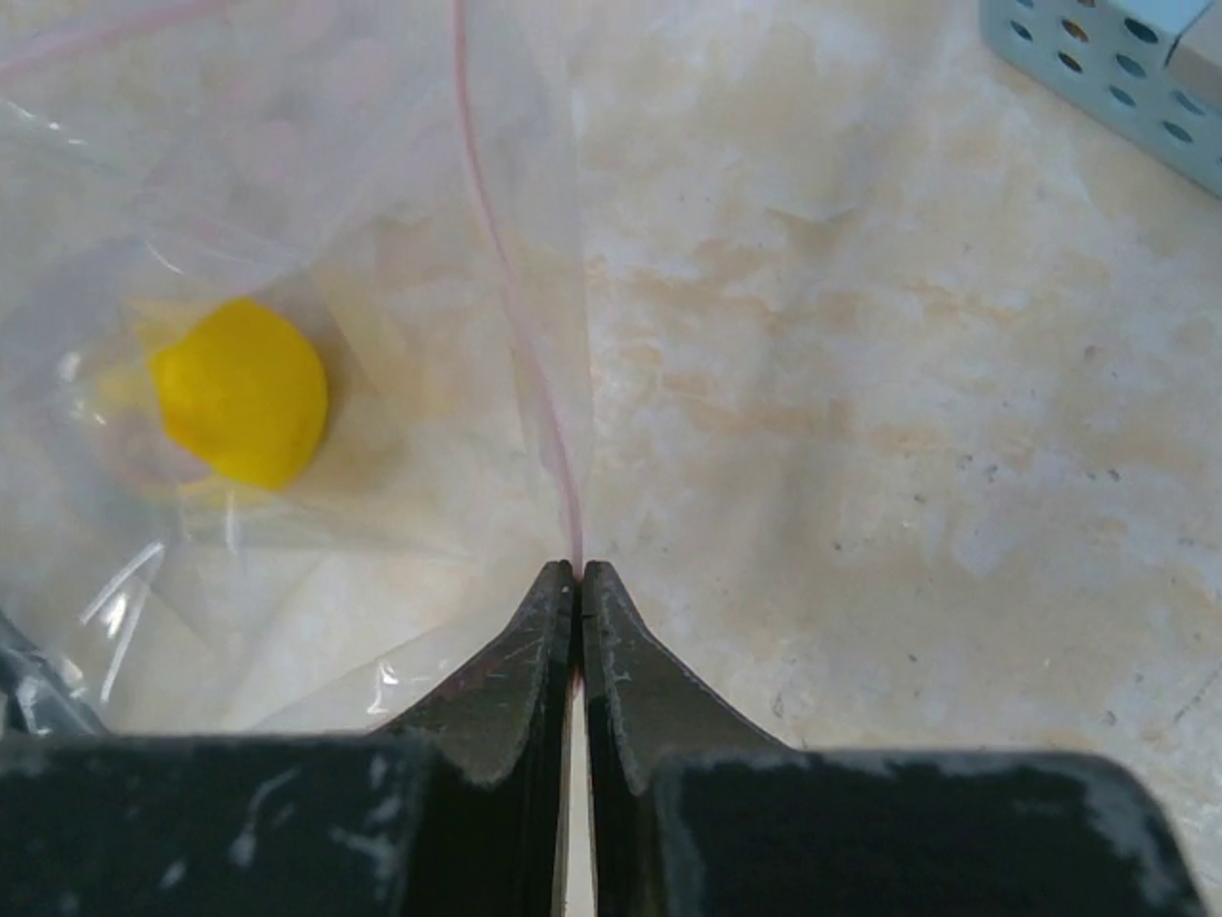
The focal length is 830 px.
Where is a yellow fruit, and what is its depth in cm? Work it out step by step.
Position in the image: (241, 381)
Edges: (185, 335), (309, 459)
Apparent span = sqrt((309 - 185)^2 + (459 - 335)^2) = 175 px
Actual span: about 6.0 cm
Distance from the camera = focal length * actual span / apparent span = 830 * 6.0 / 175 = 28.5 cm
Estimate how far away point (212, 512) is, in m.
0.339
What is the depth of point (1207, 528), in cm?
19.8
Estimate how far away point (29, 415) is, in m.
0.392
